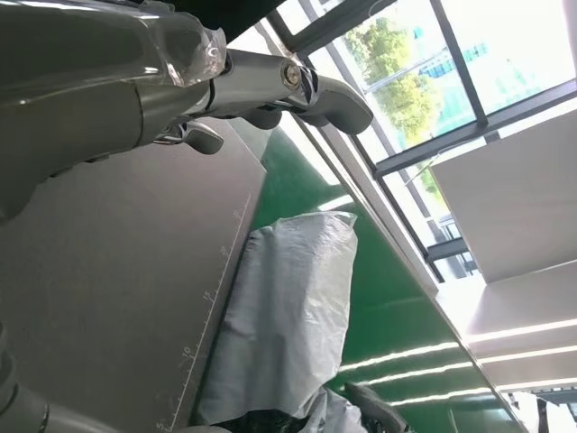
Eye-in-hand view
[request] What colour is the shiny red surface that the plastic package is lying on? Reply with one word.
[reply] Green
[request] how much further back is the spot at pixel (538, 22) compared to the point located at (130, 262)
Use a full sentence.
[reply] Behind the point located at (130, 262), at a greater camera distance, sits the spot at pixel (538, 22), by 2.07 meters.
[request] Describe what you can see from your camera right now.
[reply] A pale plastic-wrapped package lies on a green surface, next to a grey panel with ruler-like markings along its edge. Grey robotic parts, one with clear plastic over it, reach in from the left. Large dark-framed windows at the upper right show a tree and buildings outside.
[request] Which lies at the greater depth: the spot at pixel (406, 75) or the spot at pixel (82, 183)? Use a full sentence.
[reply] Of the spot at pixel (406, 75) and the spot at pixel (82, 183), the more distant from the viewpoint is the spot at pixel (406, 75).
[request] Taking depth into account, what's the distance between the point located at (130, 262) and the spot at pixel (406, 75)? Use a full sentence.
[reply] The segment joining the point located at (130, 262) and the spot at pixel (406, 75) has a length of 2.95 meters.
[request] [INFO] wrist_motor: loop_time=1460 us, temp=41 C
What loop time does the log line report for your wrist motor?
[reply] 1460 us
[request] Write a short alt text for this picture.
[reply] A robot's view of a pale plastic package on a green surface beside a grey panel, with bright windows beyond.
